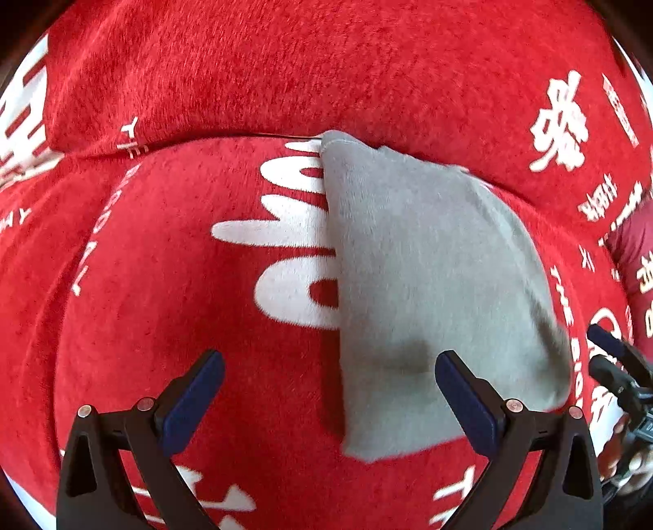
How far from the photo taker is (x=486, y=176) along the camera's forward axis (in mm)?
300

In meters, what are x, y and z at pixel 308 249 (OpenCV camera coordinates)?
(-0.014, -0.022, 0.198)

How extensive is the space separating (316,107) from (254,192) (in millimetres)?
111

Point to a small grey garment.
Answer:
(432, 294)

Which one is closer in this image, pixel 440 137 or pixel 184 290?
pixel 184 290

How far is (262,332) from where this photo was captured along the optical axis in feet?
0.53

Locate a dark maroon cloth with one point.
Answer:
(636,253)

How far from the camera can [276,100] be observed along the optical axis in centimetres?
20.4

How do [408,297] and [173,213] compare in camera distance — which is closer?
[408,297]

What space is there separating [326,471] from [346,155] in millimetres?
247

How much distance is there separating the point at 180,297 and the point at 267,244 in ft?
0.26

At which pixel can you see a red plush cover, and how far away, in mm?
(163, 265), 168 mm

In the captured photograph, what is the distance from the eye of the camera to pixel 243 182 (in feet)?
0.73

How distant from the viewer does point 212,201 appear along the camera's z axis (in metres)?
0.21

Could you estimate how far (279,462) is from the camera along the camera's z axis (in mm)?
121

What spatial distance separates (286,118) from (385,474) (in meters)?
0.33

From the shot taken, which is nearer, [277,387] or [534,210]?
[277,387]

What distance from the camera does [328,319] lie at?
17.2 centimetres

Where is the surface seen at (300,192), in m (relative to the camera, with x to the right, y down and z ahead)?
(-0.024, -0.080, 0.228)

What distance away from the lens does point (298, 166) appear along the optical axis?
0.804 feet
